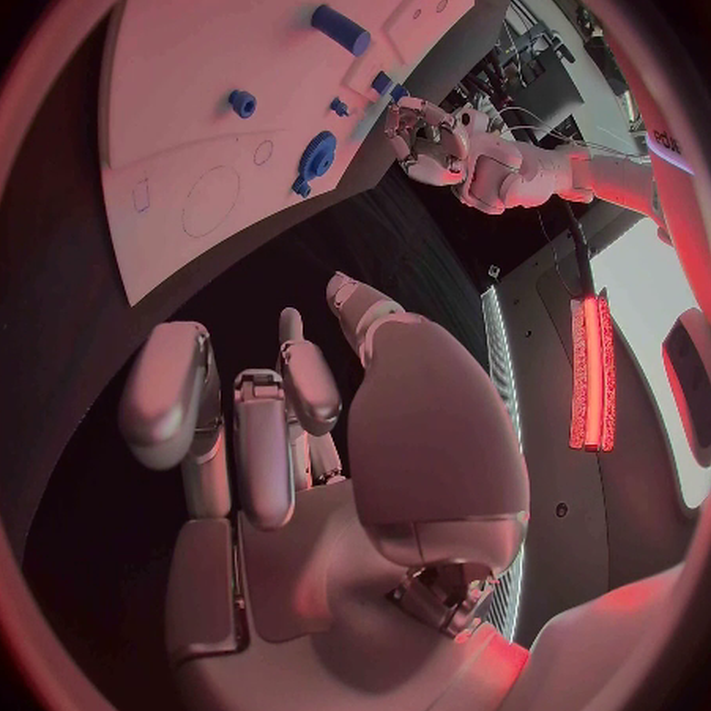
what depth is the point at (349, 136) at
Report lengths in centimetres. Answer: The point at (349, 136) sits about 26.3 cm away.
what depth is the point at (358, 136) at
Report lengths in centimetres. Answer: The point at (358, 136) sits about 28.4 cm away.
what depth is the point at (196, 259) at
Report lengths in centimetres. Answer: The point at (196, 259) sits about 19.5 cm away.
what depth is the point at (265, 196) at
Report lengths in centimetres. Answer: The point at (265, 196) sits about 21.4 cm away.
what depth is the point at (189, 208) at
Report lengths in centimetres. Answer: The point at (189, 208) sits about 12.6 cm away.
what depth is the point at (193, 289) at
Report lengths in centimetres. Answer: The point at (193, 289) sits about 22.3 cm away.
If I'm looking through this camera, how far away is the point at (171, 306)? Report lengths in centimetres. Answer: 19.6 cm or so.
